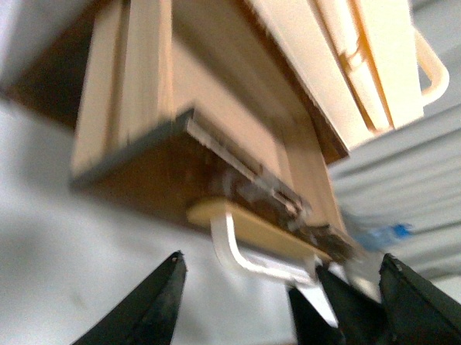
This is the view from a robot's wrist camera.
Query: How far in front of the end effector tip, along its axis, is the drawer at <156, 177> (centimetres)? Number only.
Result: 4.3
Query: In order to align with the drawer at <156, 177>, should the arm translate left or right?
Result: left
